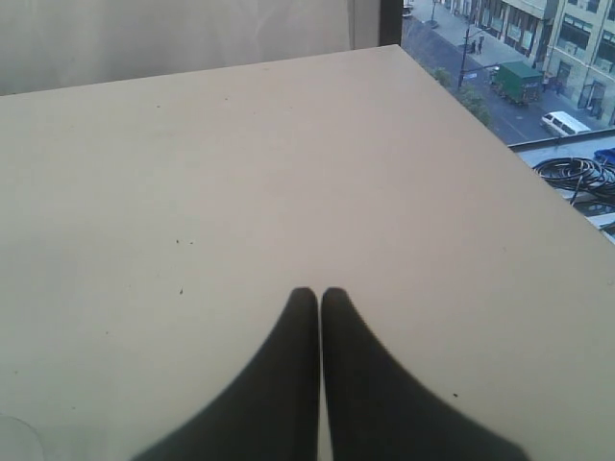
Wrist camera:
> Could you estimate how far the spot at pixel (304, 240) is from the camera in centimeters?
40.5
> Could you work out the distance between the spot at pixel (304, 240) and the spot at pixel (283, 186) in centimeters?
8.5
> Tell me which of the spot at pixel (283, 186) and the spot at pixel (364, 369) sits nearer to the lens.
spot at pixel (364, 369)
> Compute the depth of the spot at pixel (69, 45) in camera coordinates. I need it in centimeters.
70.3
> Please determine whether the spot at pixel (574, 136) is closer to the camera than the spot at pixel (535, 424).
no
> How far is the spot at pixel (267, 57) located from the spot at pixel (574, 136) in centimeters?
160.0
